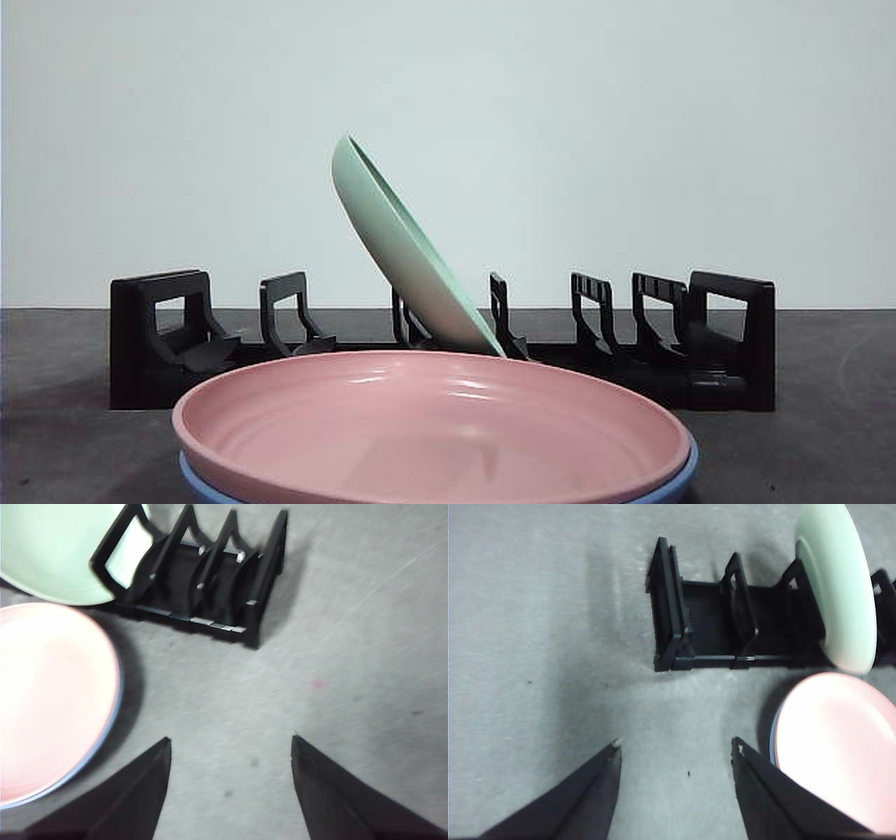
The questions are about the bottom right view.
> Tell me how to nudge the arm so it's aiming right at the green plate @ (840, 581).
right by 137mm, up by 49mm
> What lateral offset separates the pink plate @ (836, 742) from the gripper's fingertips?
right by 185mm
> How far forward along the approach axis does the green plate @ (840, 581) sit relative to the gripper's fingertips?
175mm
